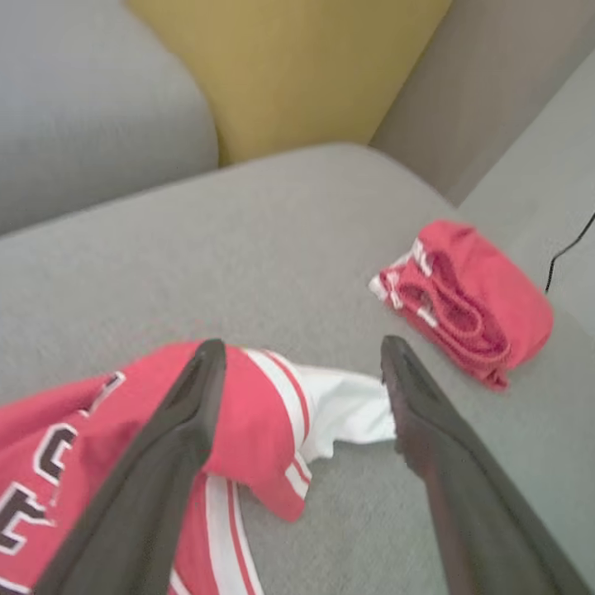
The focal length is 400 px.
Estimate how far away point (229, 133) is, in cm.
59.9
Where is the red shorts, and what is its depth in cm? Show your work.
Location: (474, 298)
Endpoints: (410, 248), (532, 357)
Span in pixels = √((532 - 410)² + (357 - 248)²) = 164 px
Actual span ≈ 14.2 cm
Distance from the camera = focal length · actual span / span in pixels = 400 · 14.2 / 164 = 34.6 cm
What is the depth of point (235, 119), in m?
0.582
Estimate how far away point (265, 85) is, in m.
0.535
